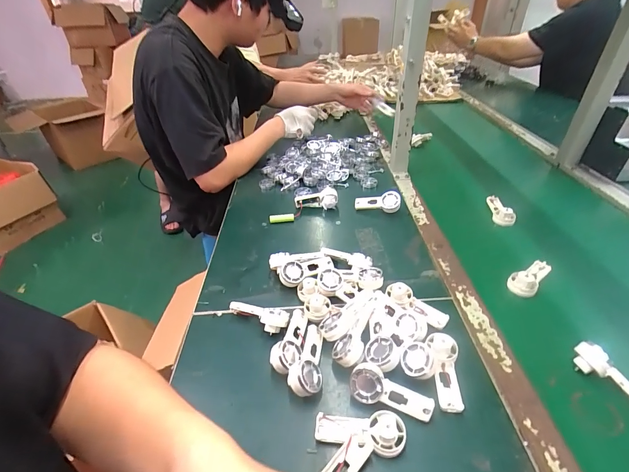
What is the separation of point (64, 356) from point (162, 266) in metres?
1.562

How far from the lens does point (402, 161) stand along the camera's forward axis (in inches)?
30.98

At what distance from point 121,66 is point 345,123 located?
78.4 cm

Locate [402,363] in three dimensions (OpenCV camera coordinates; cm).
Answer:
(10.8, 15.6, 39.3)

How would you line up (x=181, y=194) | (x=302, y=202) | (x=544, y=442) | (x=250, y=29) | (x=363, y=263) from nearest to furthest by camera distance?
(x=544, y=442) < (x=363, y=263) < (x=302, y=202) < (x=250, y=29) < (x=181, y=194)

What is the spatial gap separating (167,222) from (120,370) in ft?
5.018

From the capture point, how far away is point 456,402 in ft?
1.182

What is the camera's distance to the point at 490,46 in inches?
55.72

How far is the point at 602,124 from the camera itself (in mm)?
751

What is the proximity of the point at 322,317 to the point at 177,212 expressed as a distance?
2.375ft

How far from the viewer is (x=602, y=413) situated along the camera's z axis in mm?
364

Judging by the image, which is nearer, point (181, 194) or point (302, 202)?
point (302, 202)

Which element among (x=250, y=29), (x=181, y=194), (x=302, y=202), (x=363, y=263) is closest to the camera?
(x=363, y=263)

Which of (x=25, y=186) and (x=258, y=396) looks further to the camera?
(x=25, y=186)

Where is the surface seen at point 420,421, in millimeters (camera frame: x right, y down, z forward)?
(118, 205, 354)

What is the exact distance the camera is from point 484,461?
324 mm

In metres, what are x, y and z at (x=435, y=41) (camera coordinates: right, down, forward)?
(0.696, -1.118, 1.837)

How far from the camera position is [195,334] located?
1.524 feet

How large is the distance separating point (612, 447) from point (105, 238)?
6.676ft

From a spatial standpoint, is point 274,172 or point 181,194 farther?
point 181,194

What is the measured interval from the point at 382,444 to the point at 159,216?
1718mm

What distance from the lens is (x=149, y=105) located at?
738 mm

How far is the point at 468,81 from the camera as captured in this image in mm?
1605
